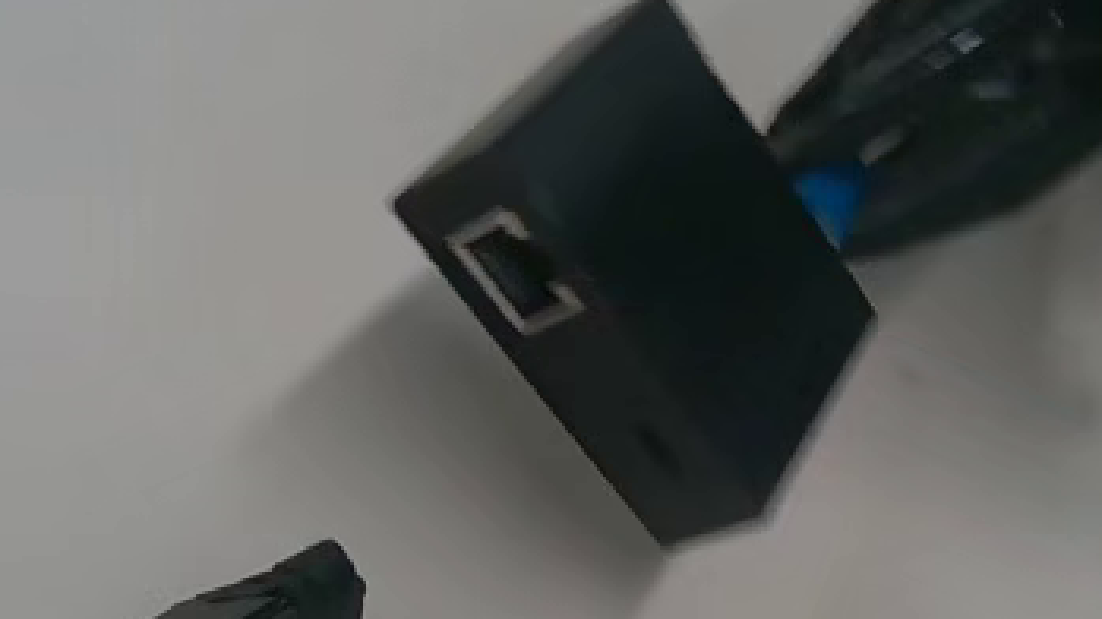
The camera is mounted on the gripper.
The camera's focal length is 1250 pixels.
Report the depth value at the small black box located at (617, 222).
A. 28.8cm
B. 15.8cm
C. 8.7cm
B.
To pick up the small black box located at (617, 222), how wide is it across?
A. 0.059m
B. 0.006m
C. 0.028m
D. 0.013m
A.
